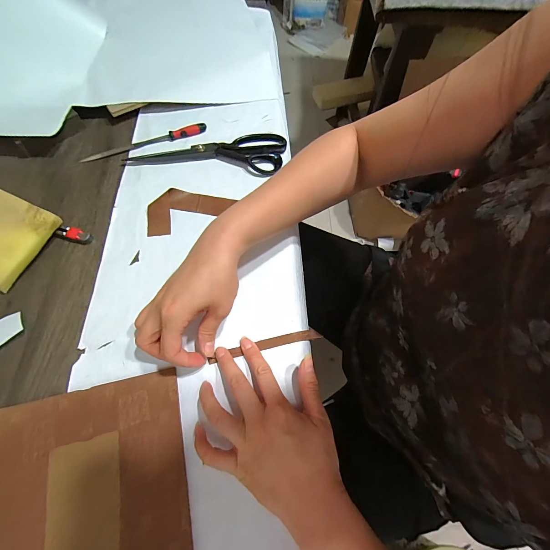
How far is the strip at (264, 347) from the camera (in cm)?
32.9
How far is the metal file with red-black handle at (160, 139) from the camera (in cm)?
44.2
